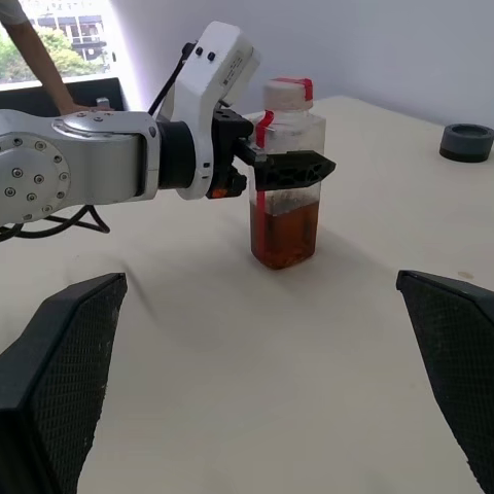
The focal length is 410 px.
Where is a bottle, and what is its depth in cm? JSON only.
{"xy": [283, 215], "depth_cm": 33.8}
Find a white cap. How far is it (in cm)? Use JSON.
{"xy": [285, 93], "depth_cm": 28.9}
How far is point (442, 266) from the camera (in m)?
0.365
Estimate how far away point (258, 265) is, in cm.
37.8
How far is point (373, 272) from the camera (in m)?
0.361
